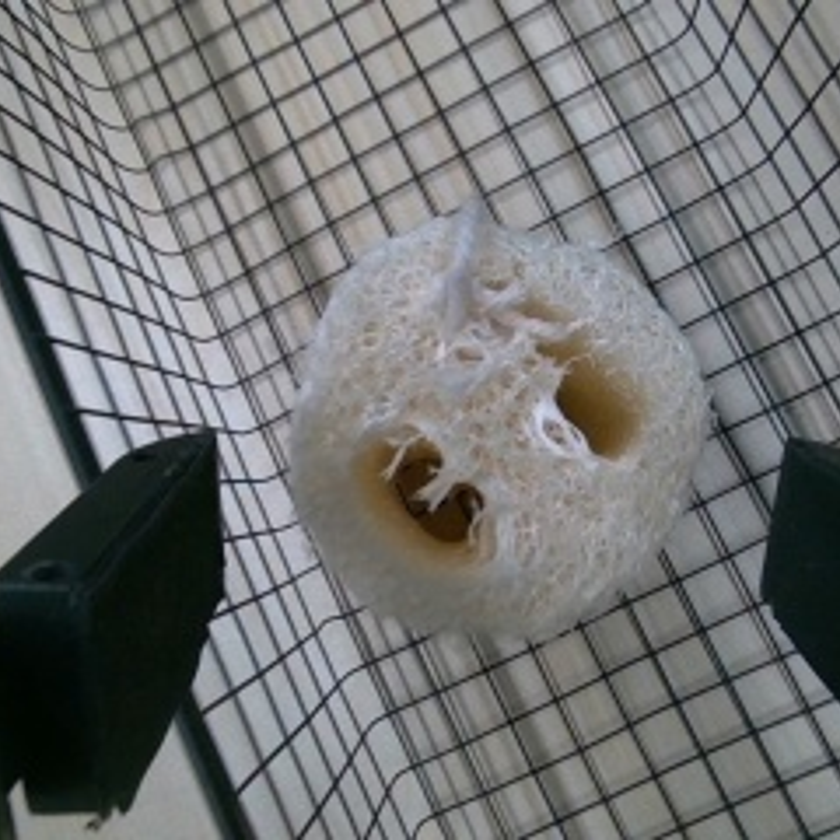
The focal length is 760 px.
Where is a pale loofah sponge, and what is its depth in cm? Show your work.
Pixel: (498, 425)
Opposite edges: (414, 629), (568, 246)
Apparent size = √((568 − 414)² + (629 − 246)²) = 413 px
True size ≈ 6.0 cm
Distance from the camera = focal length × true size / apparent size = 760 × 6.0 / 413 = 11.0 cm
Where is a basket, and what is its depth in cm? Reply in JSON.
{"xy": [782, 148], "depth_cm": 18.3}
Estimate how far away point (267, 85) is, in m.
0.205
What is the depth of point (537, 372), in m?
0.107
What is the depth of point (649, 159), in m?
0.188
